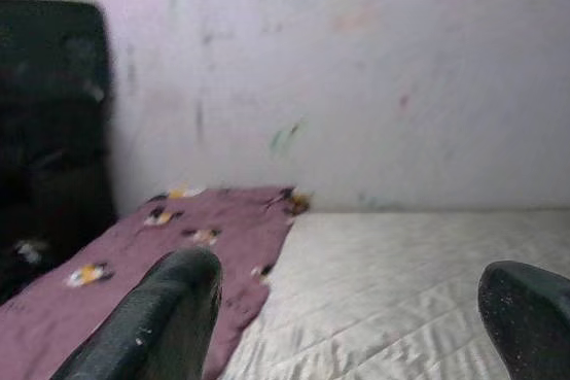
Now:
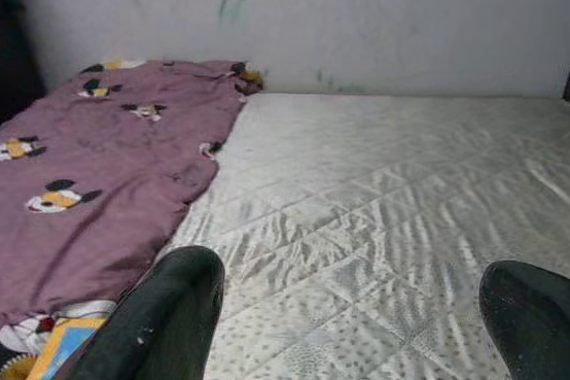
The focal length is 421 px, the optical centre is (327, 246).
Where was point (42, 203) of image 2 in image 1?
hidden
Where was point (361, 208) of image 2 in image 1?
[412, 335]
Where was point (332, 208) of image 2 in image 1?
[382, 335]
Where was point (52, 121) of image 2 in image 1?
[120, 247]
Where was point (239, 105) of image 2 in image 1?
[287, 227]
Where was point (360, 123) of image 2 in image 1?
[403, 241]
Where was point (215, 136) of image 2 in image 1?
[266, 259]
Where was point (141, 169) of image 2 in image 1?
hidden
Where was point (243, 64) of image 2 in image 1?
[291, 189]
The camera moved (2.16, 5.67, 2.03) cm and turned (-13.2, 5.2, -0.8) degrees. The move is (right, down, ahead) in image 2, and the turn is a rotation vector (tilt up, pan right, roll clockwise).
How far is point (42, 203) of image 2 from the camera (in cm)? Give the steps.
Match in image 1: hidden, so can't triangulate
Estimated depth ≈ 80.5 cm
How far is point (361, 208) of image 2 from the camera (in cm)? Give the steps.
Match in image 1: (412, 335)
Lens distortion: small
Without the rotation = (412, 335) rotated by (13.2, -5.2, 0.8) degrees = (371, 237)
Parallax in y = 237 - 208 = 29 px
Pixels from centre = 237 - 246 = -9 px
Depth = (focal length × move down - pixels from centre × move ahead) / parallax = (421 × 5.67 - (-9) × 2.03) / 29 = (2387.07 - (-18.27)) / 29 = 2405.34 / 29 = 82.9 cm
